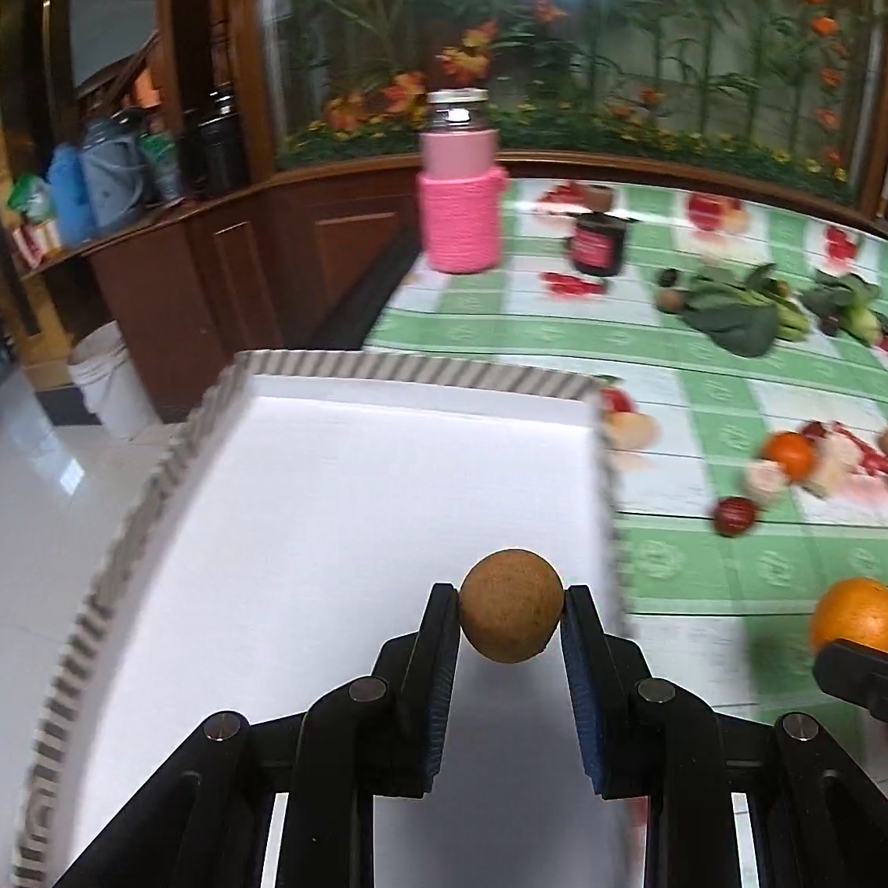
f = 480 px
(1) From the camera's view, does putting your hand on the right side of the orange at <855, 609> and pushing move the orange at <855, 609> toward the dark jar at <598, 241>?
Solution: yes
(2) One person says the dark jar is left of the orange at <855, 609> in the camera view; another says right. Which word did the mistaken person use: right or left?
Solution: right
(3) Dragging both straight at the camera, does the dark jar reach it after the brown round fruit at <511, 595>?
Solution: yes
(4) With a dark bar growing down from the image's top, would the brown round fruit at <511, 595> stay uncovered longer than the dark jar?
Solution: yes
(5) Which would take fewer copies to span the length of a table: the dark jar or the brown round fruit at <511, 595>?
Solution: the dark jar
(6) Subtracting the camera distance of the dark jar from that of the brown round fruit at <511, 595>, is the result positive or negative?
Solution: negative
